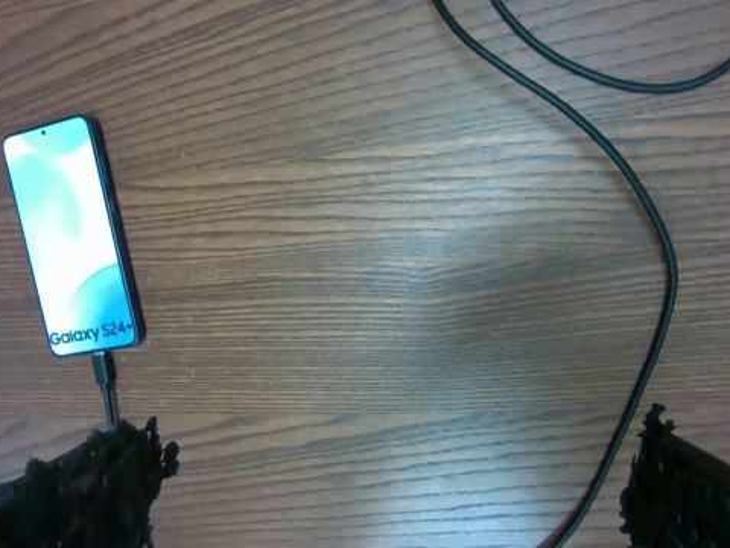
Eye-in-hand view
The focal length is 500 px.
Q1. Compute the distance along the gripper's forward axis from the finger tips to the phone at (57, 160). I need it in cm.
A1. 26.0 centimeters

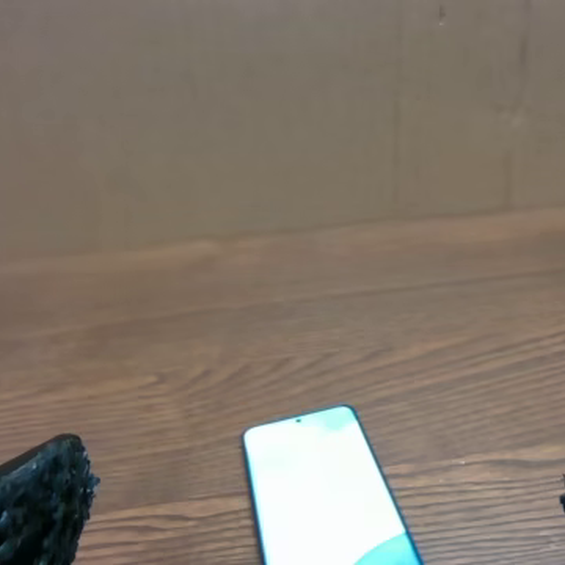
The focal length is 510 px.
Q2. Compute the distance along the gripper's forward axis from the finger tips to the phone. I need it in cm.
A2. 11.6 centimeters

